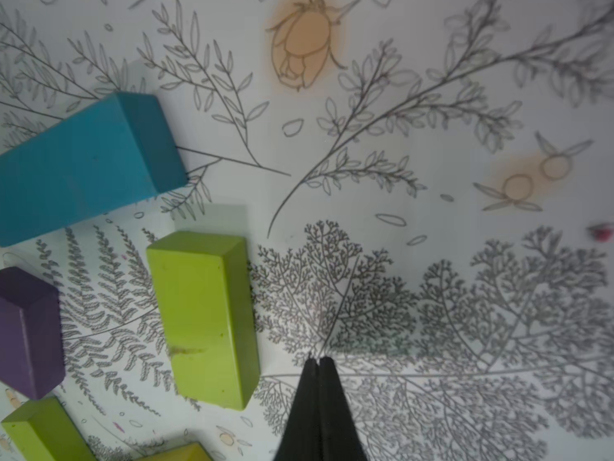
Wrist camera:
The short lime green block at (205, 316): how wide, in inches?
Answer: Just about 1.3 inches.
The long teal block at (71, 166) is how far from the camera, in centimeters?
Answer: About 9.1 centimeters.
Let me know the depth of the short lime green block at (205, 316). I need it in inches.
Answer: Depth: 3.7 inches.
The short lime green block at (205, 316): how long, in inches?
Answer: It's about 2.4 inches long.
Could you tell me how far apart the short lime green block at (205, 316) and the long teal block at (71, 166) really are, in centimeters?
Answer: I'd say 6.4 centimeters.
